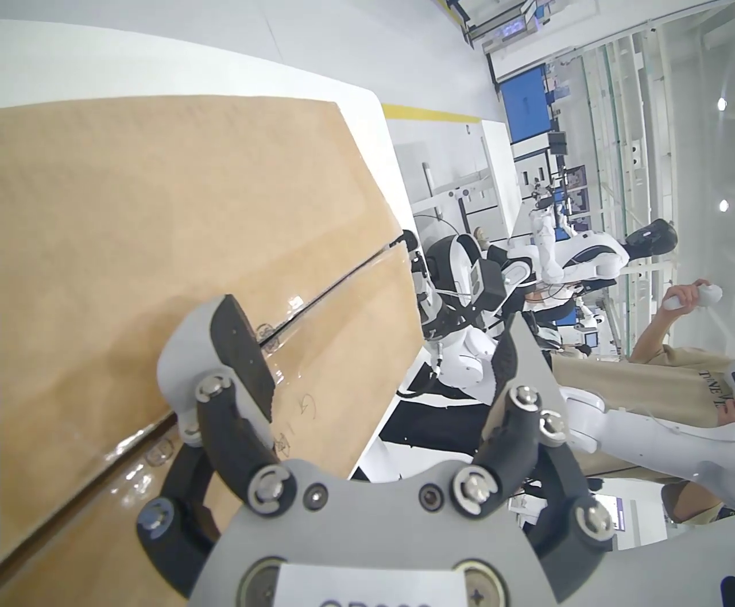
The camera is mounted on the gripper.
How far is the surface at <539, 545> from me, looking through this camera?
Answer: 2.4 inches
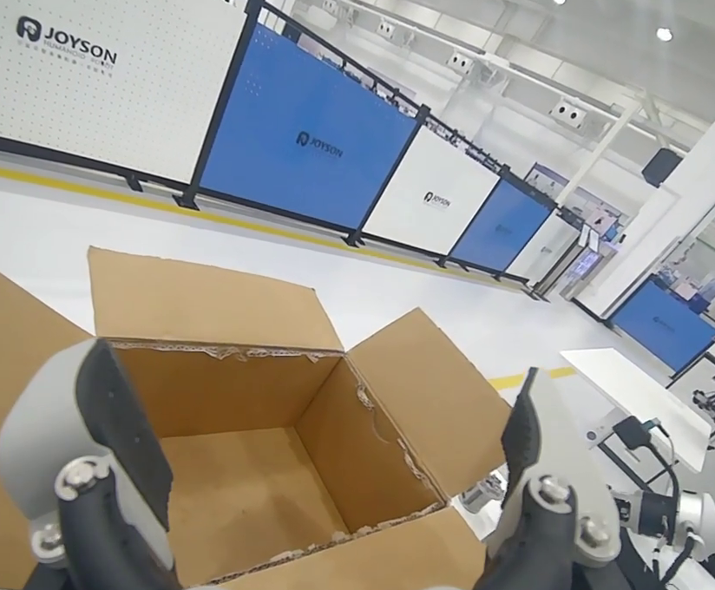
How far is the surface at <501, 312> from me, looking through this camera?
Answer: 174.0 inches
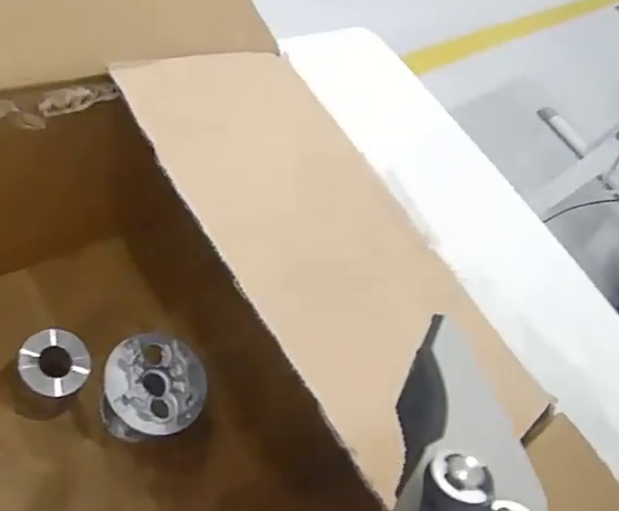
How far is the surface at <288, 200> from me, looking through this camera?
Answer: 10.0 inches
